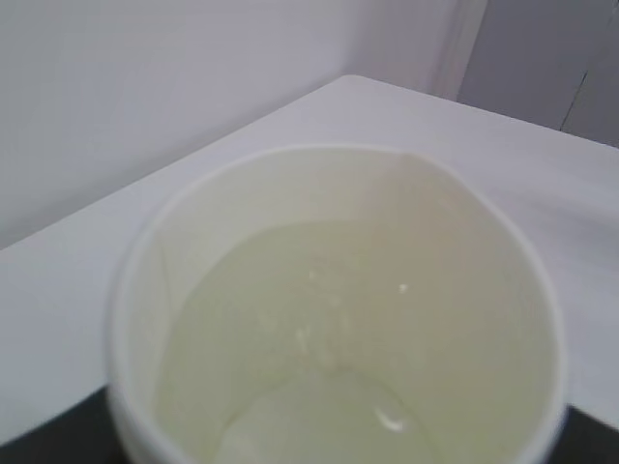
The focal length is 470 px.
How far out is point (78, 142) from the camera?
348 millimetres

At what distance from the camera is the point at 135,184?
1.331 feet

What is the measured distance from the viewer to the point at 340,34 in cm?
66.4

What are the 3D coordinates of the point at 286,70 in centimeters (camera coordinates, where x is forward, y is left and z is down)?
(56.9, 2.7, -17.4)

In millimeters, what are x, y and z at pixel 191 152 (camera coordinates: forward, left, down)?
(474, 118, -64)

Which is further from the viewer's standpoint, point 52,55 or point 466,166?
point 466,166

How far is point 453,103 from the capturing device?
0.72 meters

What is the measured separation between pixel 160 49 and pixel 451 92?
4.657 feet

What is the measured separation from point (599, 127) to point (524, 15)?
460mm

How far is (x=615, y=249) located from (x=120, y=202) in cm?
42.3

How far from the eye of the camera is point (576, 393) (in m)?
0.28

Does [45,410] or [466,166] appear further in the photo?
[466,166]

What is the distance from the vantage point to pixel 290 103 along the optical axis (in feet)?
2.02

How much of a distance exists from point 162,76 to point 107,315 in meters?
0.20

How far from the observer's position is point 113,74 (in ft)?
1.15

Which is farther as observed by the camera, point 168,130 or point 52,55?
point 168,130

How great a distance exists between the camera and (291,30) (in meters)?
0.54

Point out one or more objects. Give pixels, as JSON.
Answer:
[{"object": "cup", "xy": [338, 310]}]
